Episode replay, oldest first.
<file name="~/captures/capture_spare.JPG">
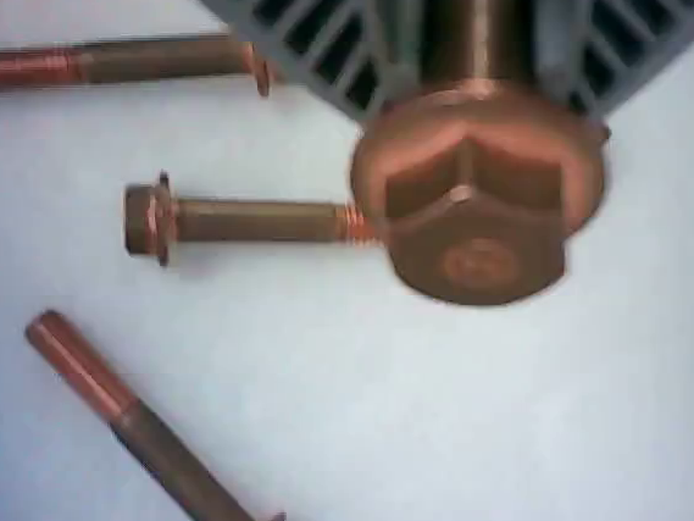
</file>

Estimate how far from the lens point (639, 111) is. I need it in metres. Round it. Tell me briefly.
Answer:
The distance between the lens and point (639, 111) is 0.25 meters.
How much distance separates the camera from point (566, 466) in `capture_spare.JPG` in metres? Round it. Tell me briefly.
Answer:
Measured from the camera, point (566, 466) in `capture_spare.JPG` is 0.28 meters away.
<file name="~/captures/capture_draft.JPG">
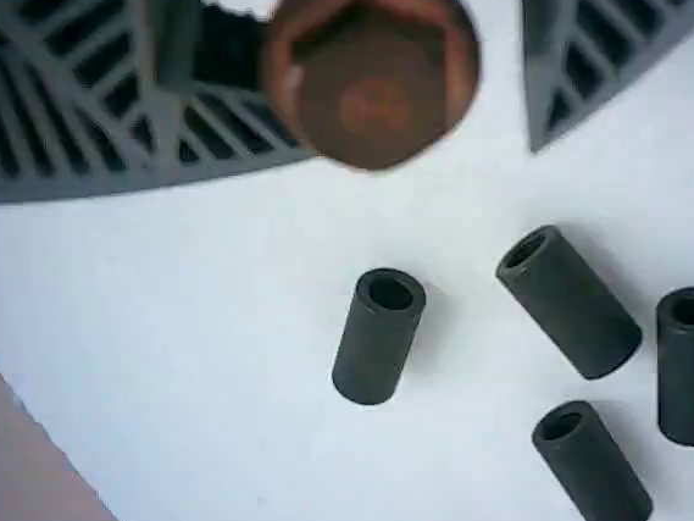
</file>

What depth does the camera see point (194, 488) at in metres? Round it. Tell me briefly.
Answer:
From the lens, point (194, 488) is about 0.21 meters away.
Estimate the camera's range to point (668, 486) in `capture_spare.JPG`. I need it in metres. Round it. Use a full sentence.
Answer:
The image puts point (668, 486) in `capture_spare.JPG` at a depth of 0.27 meters.
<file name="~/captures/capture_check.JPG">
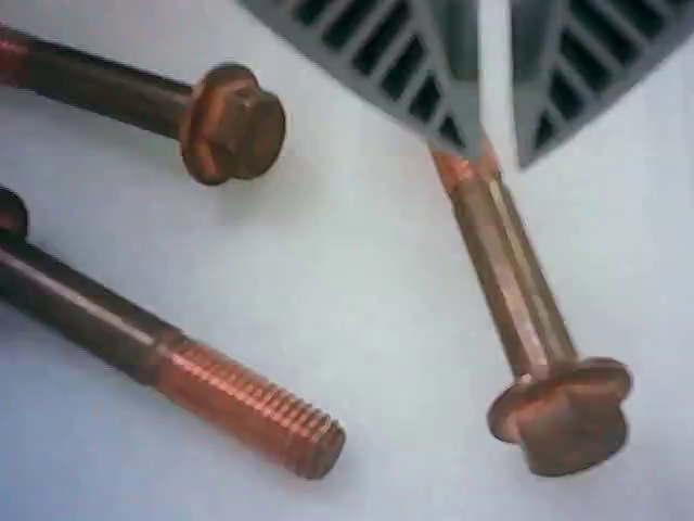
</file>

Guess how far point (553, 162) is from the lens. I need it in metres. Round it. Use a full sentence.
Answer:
From where the picture was taken, point (553, 162) is about 0.16 meters away.
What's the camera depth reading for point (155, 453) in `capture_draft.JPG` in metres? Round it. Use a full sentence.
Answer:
The z-distance from the camera to point (155, 453) in `capture_draft.JPG` is 0.20 meters.
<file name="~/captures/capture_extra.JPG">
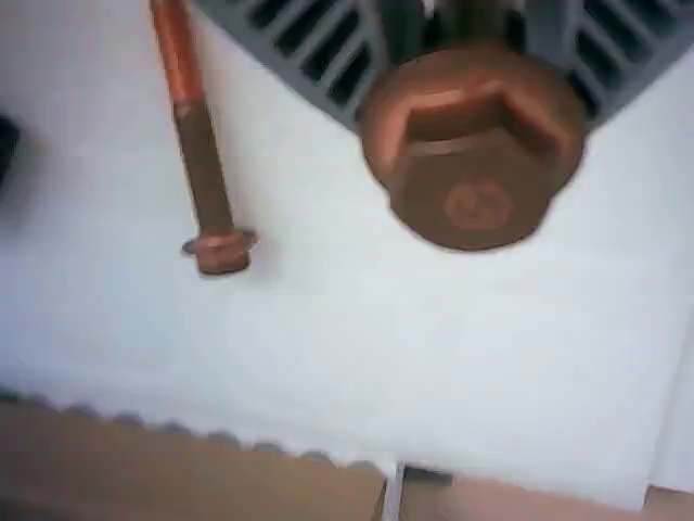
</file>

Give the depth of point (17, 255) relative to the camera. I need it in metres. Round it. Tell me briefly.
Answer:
From the lens, point (17, 255) is about 0.22 meters away.
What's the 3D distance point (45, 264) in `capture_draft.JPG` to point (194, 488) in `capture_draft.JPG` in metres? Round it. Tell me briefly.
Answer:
Straight-line distance, point (45, 264) in `capture_draft.JPG` to point (194, 488) in `capture_draft.JPG`: 0.10 meters.
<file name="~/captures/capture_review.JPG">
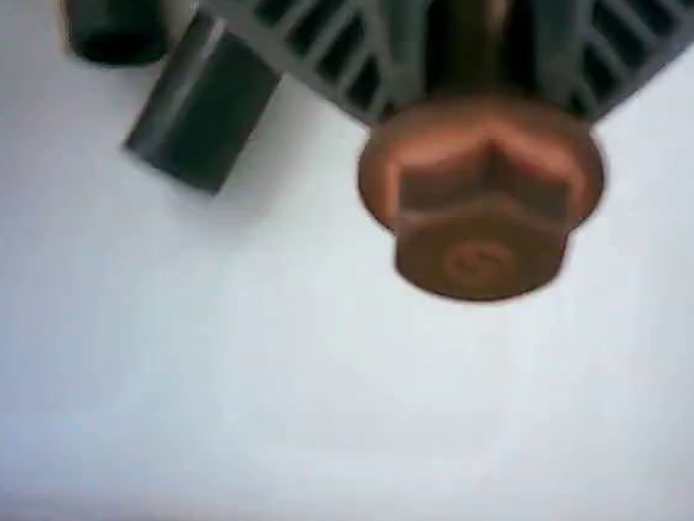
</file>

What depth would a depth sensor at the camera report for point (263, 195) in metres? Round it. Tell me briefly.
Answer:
Point (263, 195) is at a depth of 0.20 meters.
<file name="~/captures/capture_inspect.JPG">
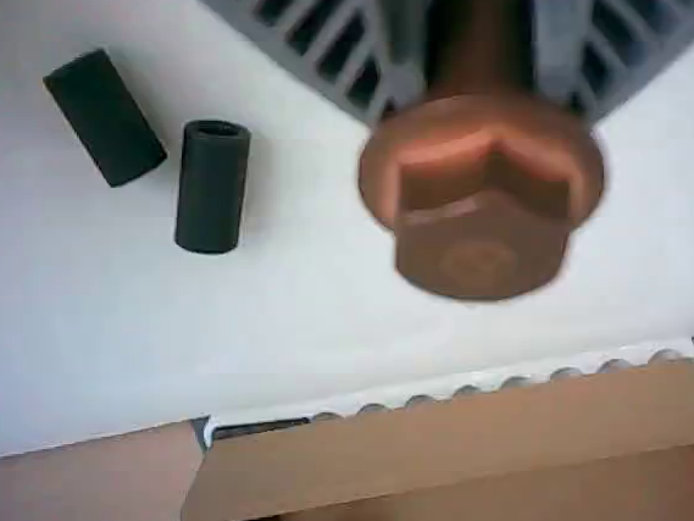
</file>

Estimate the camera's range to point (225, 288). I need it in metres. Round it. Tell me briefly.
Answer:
The camera is separated from point (225, 288) by 0.31 meters.
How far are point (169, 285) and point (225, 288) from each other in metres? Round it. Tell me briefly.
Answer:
The straight-line distance between point (169, 285) and point (225, 288) is 0.03 meters.
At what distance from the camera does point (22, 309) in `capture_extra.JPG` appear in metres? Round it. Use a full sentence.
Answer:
From where the picture was taken, point (22, 309) in `capture_extra.JPG` is about 0.22 meters away.
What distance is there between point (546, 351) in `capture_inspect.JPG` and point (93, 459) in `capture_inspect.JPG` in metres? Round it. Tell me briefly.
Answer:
From point (546, 351) in `capture_inspect.JPG` to point (93, 459) in `capture_inspect.JPG` it is 0.25 meters.
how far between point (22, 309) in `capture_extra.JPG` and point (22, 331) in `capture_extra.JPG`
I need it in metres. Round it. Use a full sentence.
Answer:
Point (22, 309) in `capture_extra.JPG` and point (22, 331) in `capture_extra.JPG` sit about 0.01 meters from each other.
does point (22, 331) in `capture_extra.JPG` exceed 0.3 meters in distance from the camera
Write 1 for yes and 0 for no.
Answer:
0
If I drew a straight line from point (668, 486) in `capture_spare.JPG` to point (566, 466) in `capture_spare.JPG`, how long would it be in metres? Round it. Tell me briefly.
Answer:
Point (668, 486) in `capture_spare.JPG` and point (566, 466) in `capture_spare.JPG` are 0.05 meters apart.
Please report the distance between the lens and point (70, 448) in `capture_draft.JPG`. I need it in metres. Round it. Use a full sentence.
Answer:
From the look of it, point (70, 448) in `capture_draft.JPG` is 0.19 meters from the camera.
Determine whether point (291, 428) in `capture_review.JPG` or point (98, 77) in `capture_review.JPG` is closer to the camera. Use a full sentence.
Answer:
In the depth comparison of point (291, 428) in `capture_review.JPG` and point (98, 77) in `capture_review.JPG`, the closer one is point (98, 77) in `capture_review.JPG`.
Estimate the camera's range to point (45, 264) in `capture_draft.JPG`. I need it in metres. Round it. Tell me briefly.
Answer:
The depth of point (45, 264) in `capture_draft.JPG` is 0.21 meters.
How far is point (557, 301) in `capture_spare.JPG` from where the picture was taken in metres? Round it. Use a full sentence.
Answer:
The distance from the camera to point (557, 301) in `capture_spare.JPG` is 0.27 meters.
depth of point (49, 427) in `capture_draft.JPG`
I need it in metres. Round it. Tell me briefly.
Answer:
From the lens, point (49, 427) in `capture_draft.JPG` is about 0.19 meters away.
